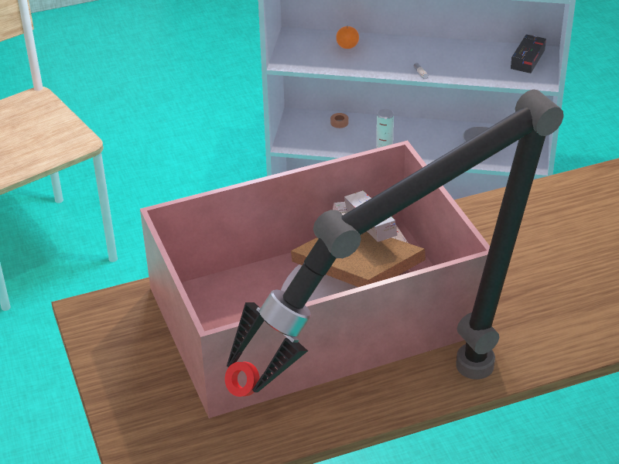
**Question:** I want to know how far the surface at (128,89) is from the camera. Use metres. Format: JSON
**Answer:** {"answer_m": 4.92}

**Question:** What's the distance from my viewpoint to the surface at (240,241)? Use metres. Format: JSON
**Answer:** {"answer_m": 2.76}

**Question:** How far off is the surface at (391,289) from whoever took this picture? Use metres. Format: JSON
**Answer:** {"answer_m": 2.45}

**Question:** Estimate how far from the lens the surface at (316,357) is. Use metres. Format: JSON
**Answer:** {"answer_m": 2.48}

